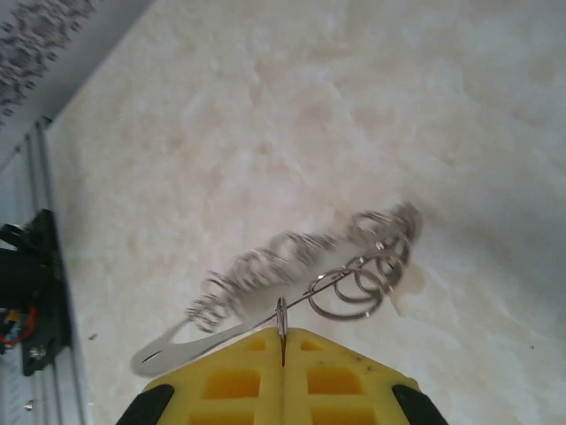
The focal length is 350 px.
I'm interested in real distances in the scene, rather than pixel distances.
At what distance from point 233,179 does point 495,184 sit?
0.644 feet

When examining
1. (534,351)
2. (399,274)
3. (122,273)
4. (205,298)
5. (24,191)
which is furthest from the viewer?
(24,191)

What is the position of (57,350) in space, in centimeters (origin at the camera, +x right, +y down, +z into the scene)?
(-22.8, 13.5, 34.6)

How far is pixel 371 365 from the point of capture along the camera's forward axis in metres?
0.07

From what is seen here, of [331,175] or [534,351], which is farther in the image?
[331,175]

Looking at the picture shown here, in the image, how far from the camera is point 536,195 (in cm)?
18.3

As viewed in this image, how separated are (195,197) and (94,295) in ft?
0.50

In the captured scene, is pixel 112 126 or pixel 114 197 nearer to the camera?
pixel 114 197

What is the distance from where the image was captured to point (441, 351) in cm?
18.3

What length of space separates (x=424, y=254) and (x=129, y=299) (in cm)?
26.1

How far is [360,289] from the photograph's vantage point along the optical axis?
21.5cm

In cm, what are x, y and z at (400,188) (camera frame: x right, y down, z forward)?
(7.5, -1.8, 22.3)

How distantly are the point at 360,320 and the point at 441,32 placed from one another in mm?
206

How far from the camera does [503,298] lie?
6.95 inches

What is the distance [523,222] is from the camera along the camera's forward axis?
0.598 feet

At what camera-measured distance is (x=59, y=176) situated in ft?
1.56

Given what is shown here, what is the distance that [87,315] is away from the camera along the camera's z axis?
0.35 metres

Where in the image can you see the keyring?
(305, 257)
